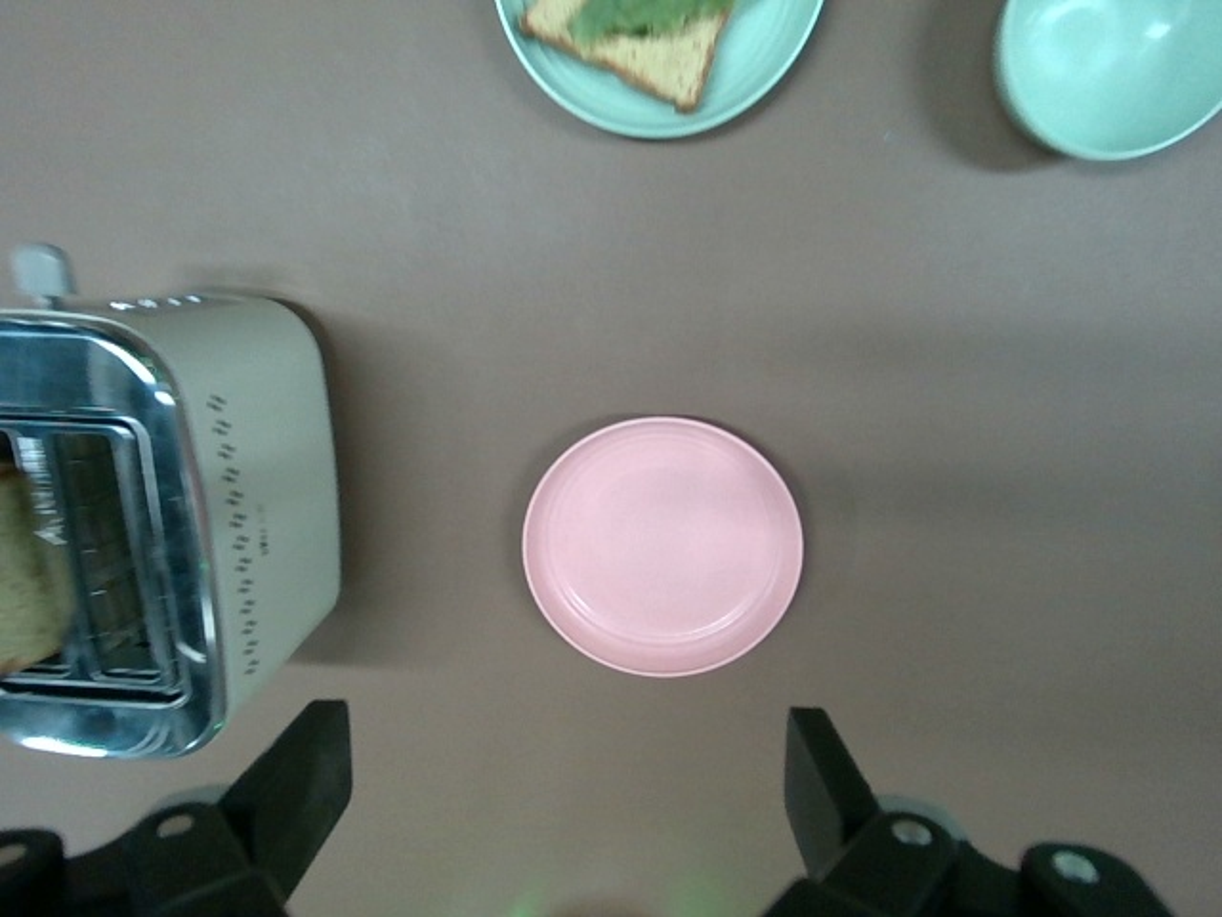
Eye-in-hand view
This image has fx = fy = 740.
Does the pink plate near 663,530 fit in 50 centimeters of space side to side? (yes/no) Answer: yes
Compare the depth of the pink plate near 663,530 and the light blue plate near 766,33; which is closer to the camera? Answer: the light blue plate
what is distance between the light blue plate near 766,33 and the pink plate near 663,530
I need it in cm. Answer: ~33.0 centimeters
